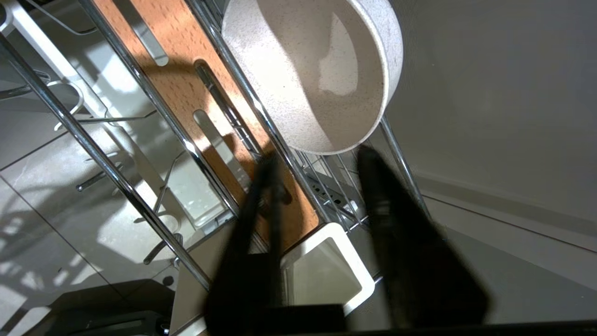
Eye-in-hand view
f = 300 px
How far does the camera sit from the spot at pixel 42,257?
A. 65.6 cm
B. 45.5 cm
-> A.
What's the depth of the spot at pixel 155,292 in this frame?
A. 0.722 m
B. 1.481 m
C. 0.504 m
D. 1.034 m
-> A.
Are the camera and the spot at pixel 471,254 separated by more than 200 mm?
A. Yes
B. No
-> A.
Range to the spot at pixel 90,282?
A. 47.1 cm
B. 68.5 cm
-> B.
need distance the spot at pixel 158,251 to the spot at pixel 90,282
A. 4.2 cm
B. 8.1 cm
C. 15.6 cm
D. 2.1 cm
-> C.
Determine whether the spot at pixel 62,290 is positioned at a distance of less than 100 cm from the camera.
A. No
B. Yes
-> B.
